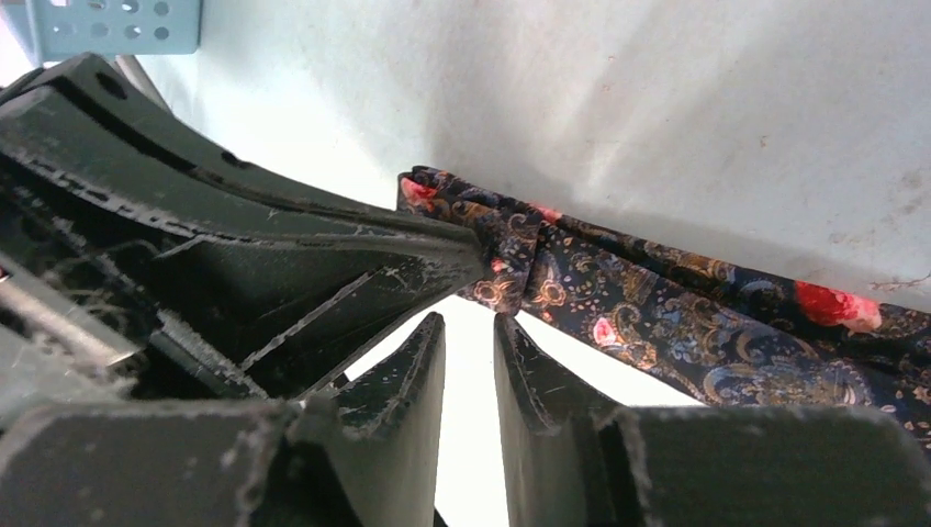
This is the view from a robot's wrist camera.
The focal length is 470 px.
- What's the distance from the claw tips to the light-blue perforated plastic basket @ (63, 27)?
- 27.3 centimetres.
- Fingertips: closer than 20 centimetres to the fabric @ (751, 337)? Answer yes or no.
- Yes.
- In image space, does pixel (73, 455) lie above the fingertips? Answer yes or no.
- No.
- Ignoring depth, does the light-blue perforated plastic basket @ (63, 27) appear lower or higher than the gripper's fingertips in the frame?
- Higher.
